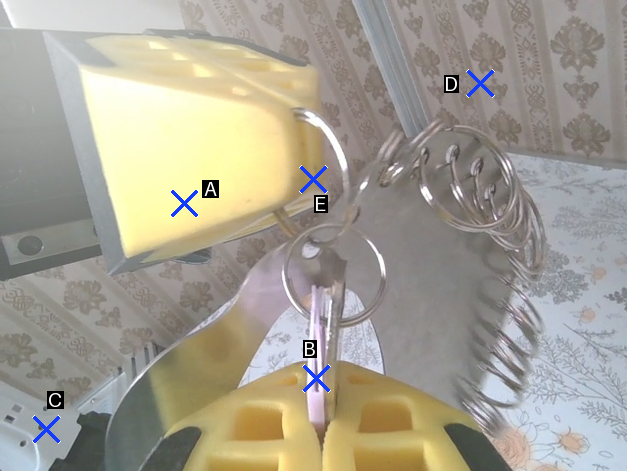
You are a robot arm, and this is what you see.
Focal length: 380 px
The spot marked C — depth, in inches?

15.0 inches

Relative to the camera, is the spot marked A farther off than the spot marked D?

No

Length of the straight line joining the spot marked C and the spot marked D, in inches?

30.8 inches

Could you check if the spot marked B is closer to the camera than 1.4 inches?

No

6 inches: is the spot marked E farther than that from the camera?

No

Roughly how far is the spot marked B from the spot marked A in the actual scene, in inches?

1.5 inches

